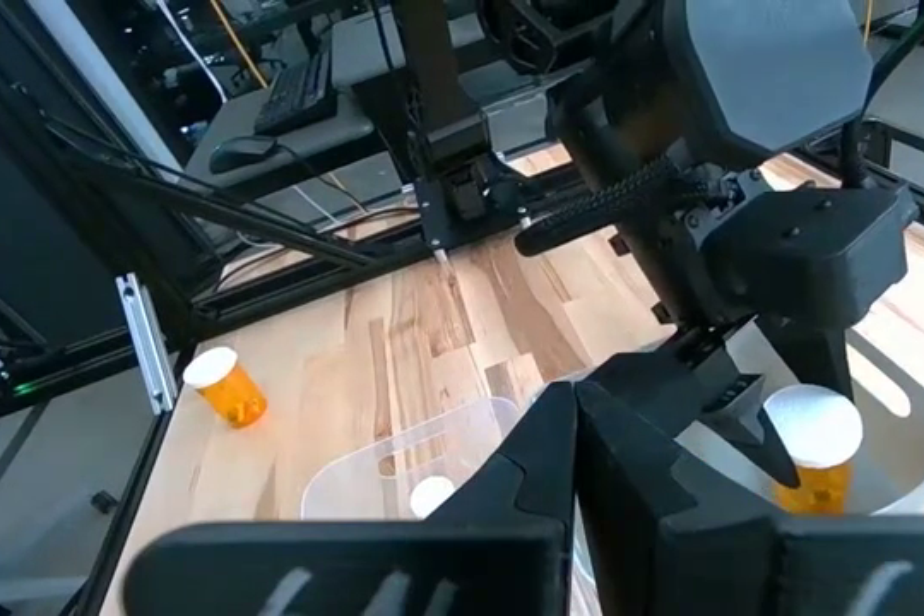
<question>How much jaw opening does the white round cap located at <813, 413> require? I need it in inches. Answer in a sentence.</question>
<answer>The white round cap located at <813, 413> is roughly 1.5 inches across.</answer>
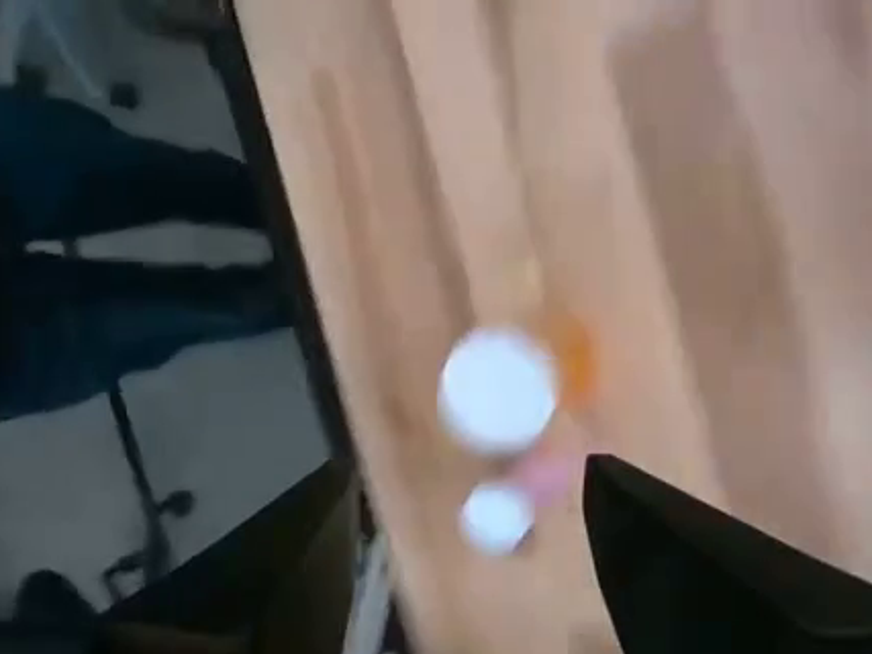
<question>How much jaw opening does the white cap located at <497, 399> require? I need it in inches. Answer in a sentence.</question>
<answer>The white cap located at <497, 399> is roughly 1.8 inches across.</answer>
